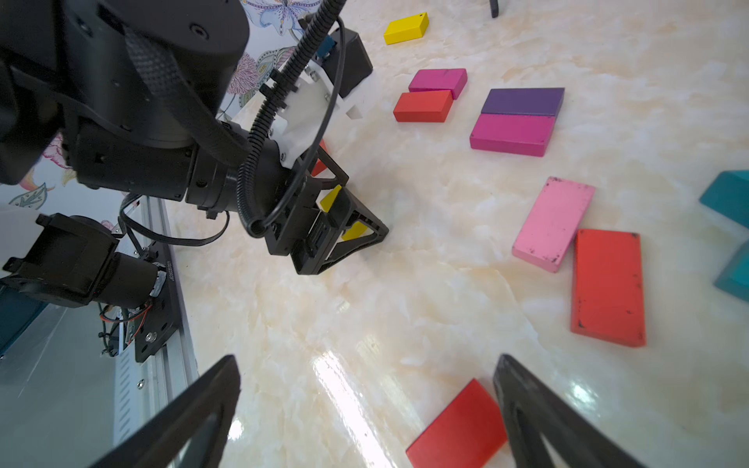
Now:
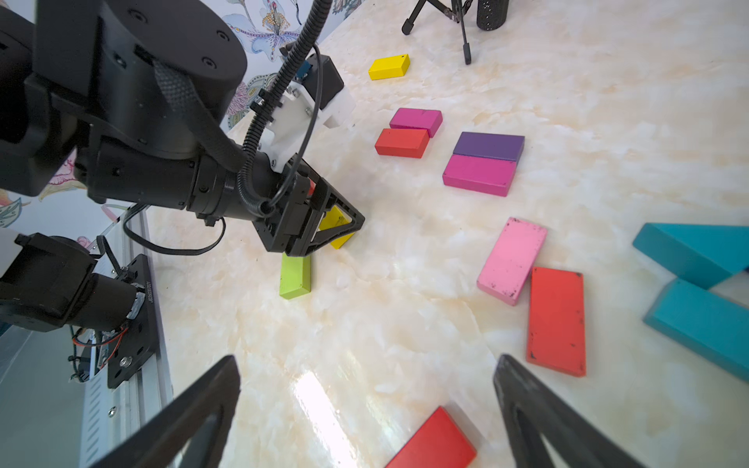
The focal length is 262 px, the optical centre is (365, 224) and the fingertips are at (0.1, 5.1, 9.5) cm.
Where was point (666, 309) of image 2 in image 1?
[743, 270]
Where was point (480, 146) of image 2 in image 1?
[512, 103]
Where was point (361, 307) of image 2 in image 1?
[384, 279]
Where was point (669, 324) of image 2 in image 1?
[746, 287]
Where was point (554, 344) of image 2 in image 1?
[606, 312]
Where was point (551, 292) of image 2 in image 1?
[600, 255]
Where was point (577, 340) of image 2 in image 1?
[634, 306]
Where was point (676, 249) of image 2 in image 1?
out of view
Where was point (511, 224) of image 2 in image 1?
[551, 184]
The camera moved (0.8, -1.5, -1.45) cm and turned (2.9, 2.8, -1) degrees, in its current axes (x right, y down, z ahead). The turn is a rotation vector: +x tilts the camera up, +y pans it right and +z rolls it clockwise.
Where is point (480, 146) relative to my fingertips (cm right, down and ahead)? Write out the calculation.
In image 1: (512, 103)
Lens distortion: small, but non-square pixels can throw off triangulation
Estimated depth ≈ 26.4 cm
Right of the camera ≈ 11.6 cm
Down from the camera ≈ -7.4 cm
Offset = (right, down, depth) − fingertips = (11.6, -7.4, 26.4) − (0.1, 5.1, 9.5) = (11.5, -12.5, 16.9) cm
Would the fingertips close on that exact spot? no
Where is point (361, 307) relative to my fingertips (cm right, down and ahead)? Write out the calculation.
In image 1: (384, 279)
Lens distortion: small, but non-square pixels can throw off triangulation
Estimated depth ≈ 24.7 cm
Right of the camera ≈ -0.4 cm
Down from the camera ≈ 7.3 cm
Offset = (right, down, depth) − fingertips = (-0.4, 7.3, 24.7) − (0.1, 5.1, 9.5) = (-0.5, 2.2, 15.2) cm
Would the fingertips close on that exact spot? no
